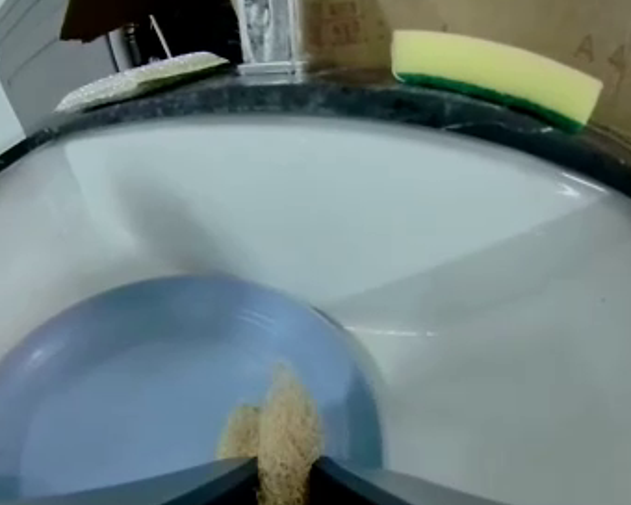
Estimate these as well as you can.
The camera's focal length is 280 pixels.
<question>For the spot at pixel (136, 240) and the spot at pixel (62, 390), whose distance to the camera is larger?</question>
<answer>The more distant is the spot at pixel (136, 240).</answer>
<question>Say the depth of the spot at pixel (58, 162). Use cm.</question>
<answer>Approximately 21.2 cm.</answer>
<question>Give the 3D distance separating the plate located at (123, 390) and the spot at pixel (41, 192). Use cm.</question>
<answer>Just about 20.4 cm.</answer>
